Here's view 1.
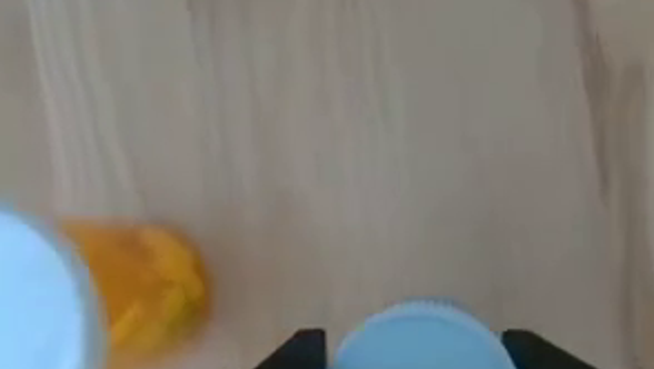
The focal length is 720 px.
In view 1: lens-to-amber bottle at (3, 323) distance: 4.9in
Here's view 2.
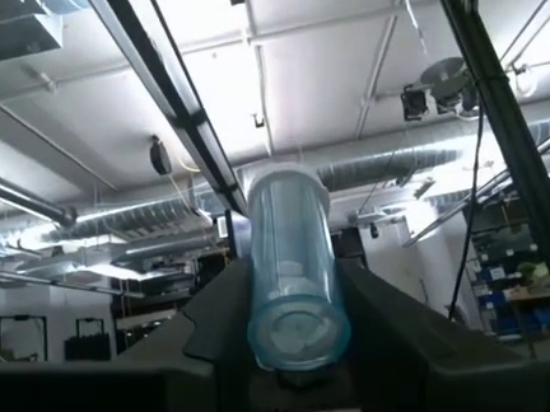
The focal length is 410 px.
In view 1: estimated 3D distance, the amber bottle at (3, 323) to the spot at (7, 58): 4.1in
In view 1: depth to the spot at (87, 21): 7.8in
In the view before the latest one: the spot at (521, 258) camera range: 6.6in
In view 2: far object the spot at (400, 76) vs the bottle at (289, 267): the spot at (400, 76)
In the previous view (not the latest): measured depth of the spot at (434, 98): 6.9in
